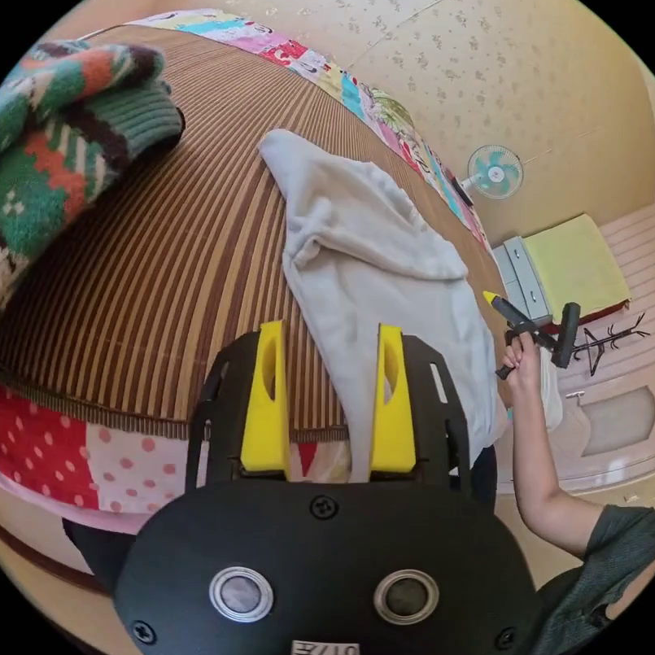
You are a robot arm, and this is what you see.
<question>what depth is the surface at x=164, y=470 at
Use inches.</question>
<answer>approximately 4.7 in</answer>
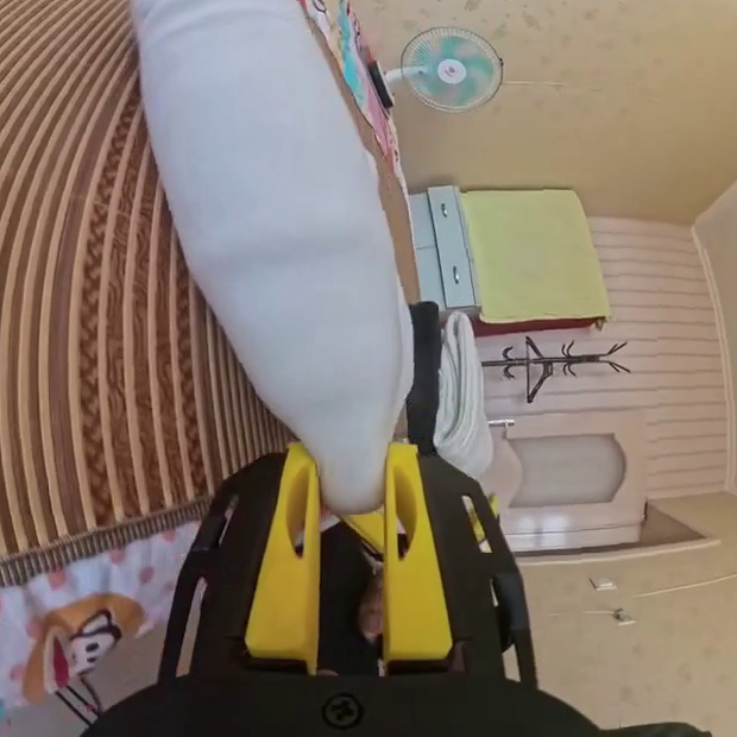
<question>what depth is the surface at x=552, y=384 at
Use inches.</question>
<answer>approximately 100.9 in</answer>
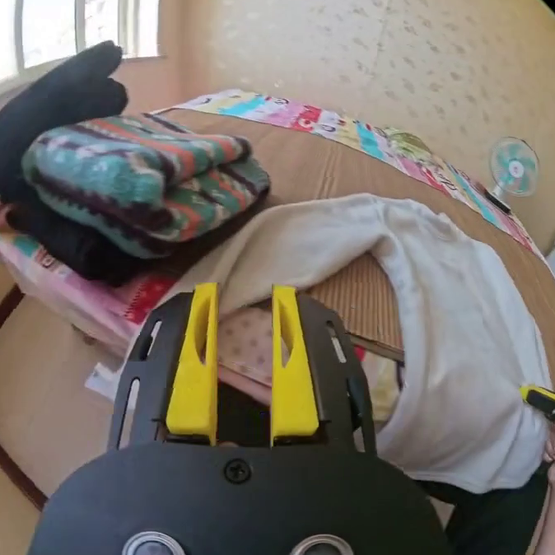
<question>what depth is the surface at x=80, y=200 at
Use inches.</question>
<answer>approximately 6.6 in</answer>
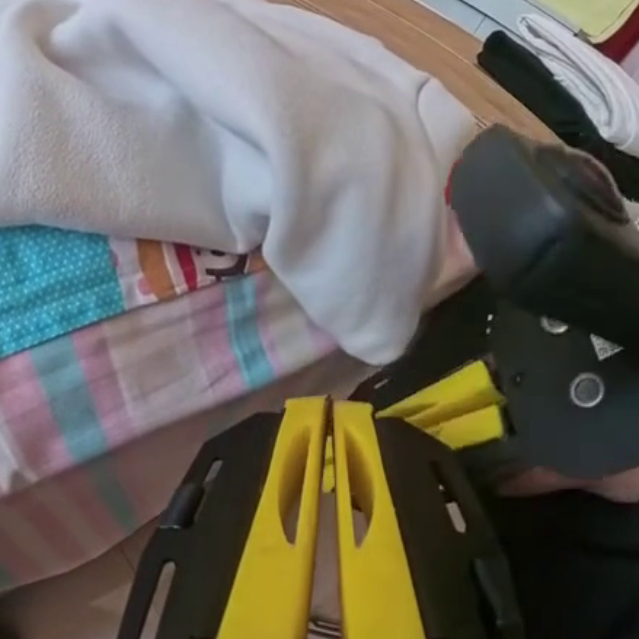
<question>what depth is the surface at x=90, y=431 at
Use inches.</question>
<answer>approximately 7.7 in</answer>
